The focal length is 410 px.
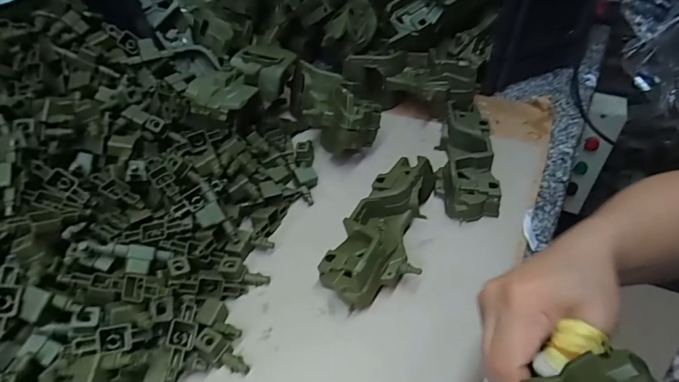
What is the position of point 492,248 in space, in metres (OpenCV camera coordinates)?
(0.150, 0.057, 0.397)

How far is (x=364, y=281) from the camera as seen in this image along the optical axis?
338 millimetres

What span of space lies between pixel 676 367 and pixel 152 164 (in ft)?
1.495

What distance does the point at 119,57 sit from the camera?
0.480 m

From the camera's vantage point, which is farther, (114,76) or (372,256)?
(114,76)

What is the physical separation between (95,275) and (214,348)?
124 millimetres

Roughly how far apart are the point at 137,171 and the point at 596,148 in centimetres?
87.7

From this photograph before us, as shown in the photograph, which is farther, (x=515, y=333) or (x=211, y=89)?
(x=211, y=89)

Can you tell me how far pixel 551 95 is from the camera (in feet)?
1.938

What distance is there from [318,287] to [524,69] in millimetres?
459

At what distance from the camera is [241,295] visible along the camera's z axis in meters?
0.377

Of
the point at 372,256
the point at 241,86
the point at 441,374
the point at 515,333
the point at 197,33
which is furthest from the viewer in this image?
the point at 197,33

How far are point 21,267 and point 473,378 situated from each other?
356 mm

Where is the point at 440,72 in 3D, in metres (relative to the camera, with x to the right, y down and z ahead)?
(0.129, -0.151, 0.516)

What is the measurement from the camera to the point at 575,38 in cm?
60.4

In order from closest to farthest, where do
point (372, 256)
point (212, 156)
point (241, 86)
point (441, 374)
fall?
1. point (441, 374)
2. point (372, 256)
3. point (212, 156)
4. point (241, 86)

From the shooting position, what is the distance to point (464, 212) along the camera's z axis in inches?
16.17

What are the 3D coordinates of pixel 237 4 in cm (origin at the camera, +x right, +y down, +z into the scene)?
(-13.9, -25.2, 54.9)

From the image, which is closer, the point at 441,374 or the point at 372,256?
the point at 441,374

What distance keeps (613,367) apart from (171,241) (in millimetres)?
339

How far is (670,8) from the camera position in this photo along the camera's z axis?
32.41 inches

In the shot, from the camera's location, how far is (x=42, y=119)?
0.394m

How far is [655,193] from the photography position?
0.334 metres
